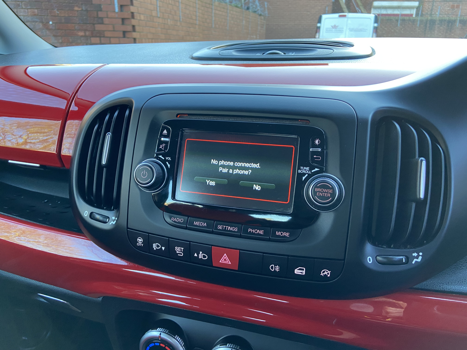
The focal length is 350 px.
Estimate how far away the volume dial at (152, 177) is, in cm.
33.1
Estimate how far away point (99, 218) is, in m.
0.35
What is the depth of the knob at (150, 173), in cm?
33.1
